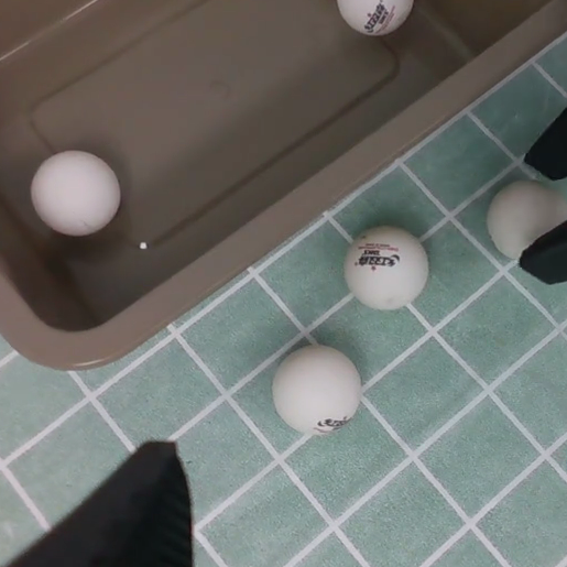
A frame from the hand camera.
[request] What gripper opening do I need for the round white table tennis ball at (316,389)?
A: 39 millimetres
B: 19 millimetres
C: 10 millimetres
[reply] A: 39 millimetres
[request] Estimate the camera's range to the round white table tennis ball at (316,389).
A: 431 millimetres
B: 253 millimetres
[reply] A: 431 millimetres
